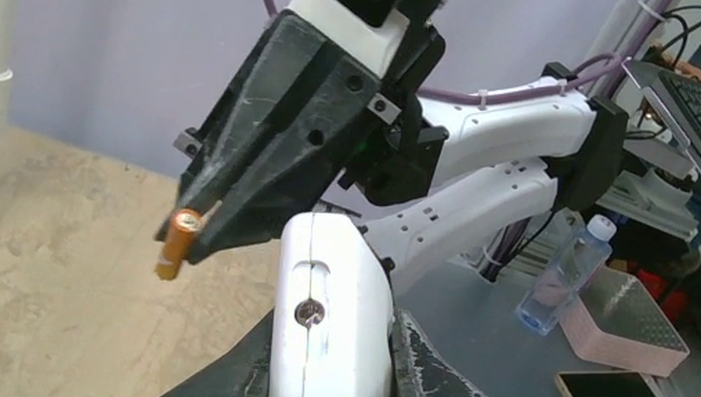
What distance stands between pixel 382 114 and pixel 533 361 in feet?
1.845

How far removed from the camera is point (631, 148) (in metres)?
0.799

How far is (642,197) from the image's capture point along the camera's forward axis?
1330 mm

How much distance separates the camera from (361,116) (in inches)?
11.52

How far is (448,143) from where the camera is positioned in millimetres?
453

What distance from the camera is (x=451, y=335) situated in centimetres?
73.3

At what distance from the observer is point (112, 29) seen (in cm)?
75.0

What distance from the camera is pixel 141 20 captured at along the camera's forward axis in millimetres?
744

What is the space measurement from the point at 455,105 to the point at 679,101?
30.0 centimetres

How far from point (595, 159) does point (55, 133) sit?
2.238ft

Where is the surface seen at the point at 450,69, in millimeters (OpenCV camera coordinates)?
(133, -171, 794)

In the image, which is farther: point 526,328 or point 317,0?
point 526,328

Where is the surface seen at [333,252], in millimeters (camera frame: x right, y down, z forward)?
(-3, 10, 109)

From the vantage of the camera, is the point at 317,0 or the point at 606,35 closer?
the point at 317,0

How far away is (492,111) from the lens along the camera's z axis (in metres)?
0.490

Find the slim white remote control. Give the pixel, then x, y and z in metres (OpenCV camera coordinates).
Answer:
[328, 343], at (-0.004, 0.024, 0.098)

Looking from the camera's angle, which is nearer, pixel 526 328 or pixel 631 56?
pixel 631 56

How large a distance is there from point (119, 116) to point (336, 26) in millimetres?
589
